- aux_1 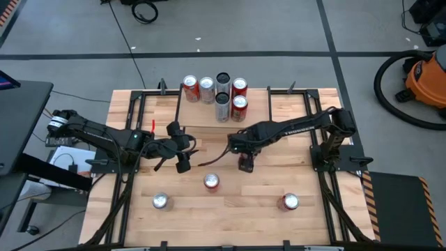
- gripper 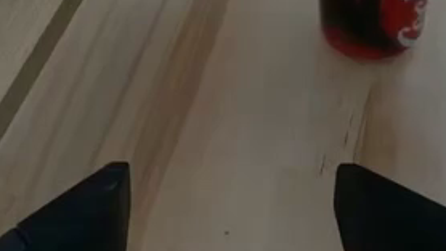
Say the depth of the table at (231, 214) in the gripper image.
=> The table at (231, 214) in the gripper image sits about 310 millimeters away.
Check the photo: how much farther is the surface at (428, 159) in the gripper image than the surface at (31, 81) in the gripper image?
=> The surface at (428, 159) in the gripper image is farther by 114 millimeters.
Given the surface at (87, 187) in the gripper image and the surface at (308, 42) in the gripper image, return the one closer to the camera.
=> The surface at (87, 187) in the gripper image sits closer.
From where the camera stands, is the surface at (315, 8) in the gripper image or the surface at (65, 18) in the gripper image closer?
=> The surface at (65, 18) in the gripper image is in front.
